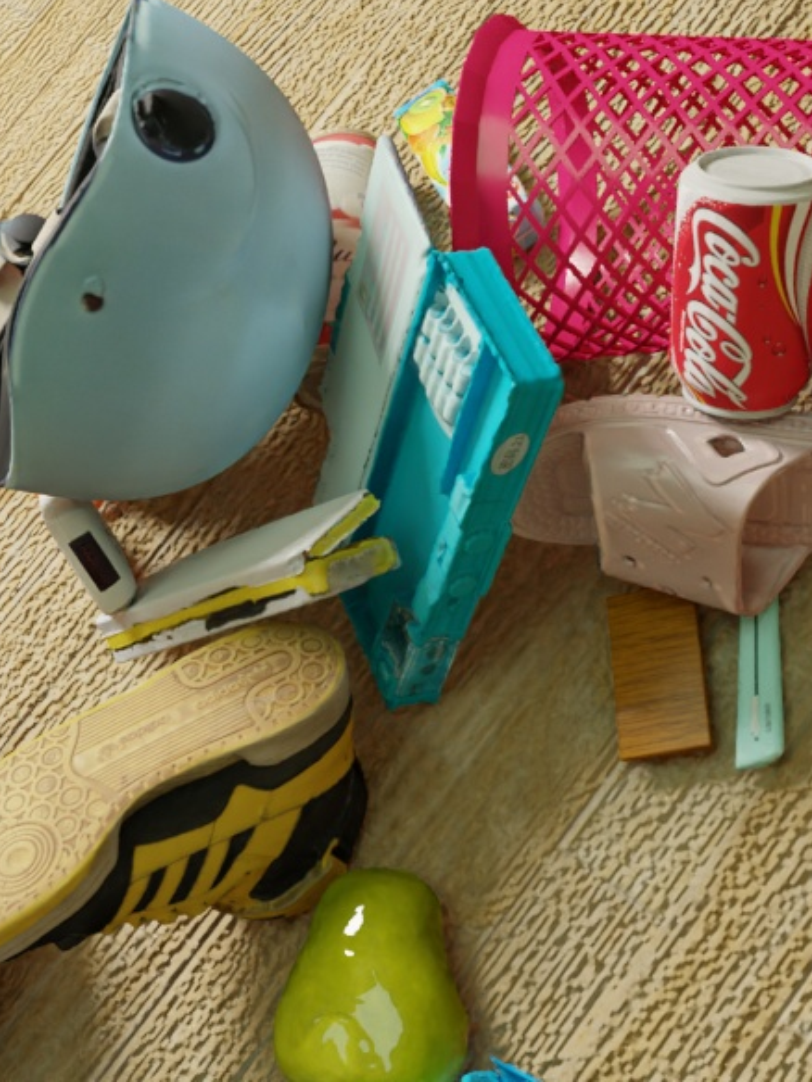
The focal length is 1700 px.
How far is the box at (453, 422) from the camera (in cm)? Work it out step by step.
Edges: (380, 141), (398, 707)
Real span ≈ 27.3 cm
Span in pixels = √((398 - 380)² + (707 - 141)²) = 566 px
Depth = focal length · real span / span in pixels = 1700 · 27.3 / 566 = 82.0 cm
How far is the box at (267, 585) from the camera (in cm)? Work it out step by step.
Edges: (105, 646), (388, 538)
Real span ≈ 15.1 cm
Span in pixels = √((388 - 105)² + (646 - 538)²) = 303 px
Depth = focal length · real span / span in pixels = 1700 · 15.1 / 303 = 84.7 cm
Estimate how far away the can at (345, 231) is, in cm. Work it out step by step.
Edges: (336, 130), (320, 409)
Real span ≈ 15.9 cm
Span in pixels = √((336 - 320)² + (409 - 130)²) = 279 px
Depth = focal length · real span / span in pixels = 1700 · 15.9 / 279 = 96.9 cm
